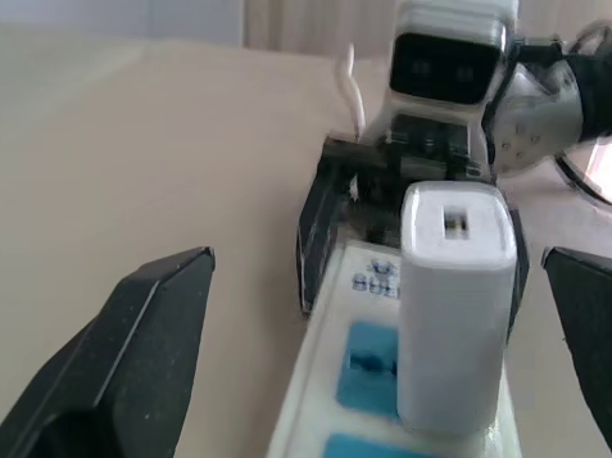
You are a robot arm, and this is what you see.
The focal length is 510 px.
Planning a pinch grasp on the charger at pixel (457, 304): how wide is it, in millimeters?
22 millimeters wide.

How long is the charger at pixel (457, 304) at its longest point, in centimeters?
About 5.9 centimeters.

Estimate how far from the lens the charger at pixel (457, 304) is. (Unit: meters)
I'd estimate 0.100 meters.

